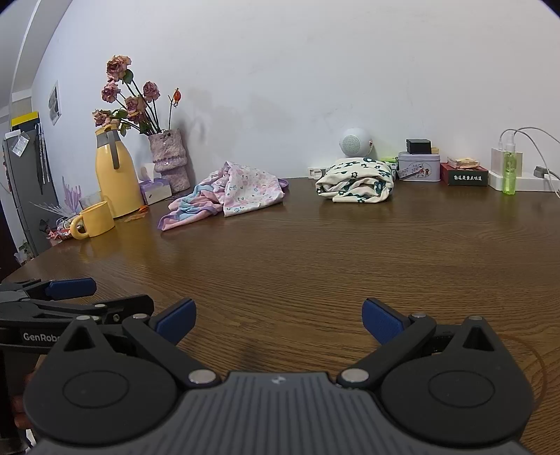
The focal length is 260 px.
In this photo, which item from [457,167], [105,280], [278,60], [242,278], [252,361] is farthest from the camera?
[278,60]

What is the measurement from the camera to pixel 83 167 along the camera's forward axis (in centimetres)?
156.3

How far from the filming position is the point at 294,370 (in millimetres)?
170

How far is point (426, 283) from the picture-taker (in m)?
0.227

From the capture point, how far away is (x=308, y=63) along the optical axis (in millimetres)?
611

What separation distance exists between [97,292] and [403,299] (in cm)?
40.6

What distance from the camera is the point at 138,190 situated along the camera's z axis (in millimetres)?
798

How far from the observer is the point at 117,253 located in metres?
0.456

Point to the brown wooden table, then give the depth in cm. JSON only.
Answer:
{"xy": [315, 252], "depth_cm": 32.8}

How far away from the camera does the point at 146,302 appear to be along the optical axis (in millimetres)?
177

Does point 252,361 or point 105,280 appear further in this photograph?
point 105,280

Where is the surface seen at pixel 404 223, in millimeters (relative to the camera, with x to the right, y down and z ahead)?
(182, -23, 358)

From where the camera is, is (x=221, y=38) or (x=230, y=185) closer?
(x=230, y=185)

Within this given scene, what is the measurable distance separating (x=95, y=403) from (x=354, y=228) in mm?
371

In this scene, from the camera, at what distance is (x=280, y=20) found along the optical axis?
57.3 cm

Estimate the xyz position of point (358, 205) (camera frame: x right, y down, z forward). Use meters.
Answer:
(0.141, -0.059, 0.458)

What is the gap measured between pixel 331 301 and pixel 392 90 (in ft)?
1.904

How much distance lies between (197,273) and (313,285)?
156mm
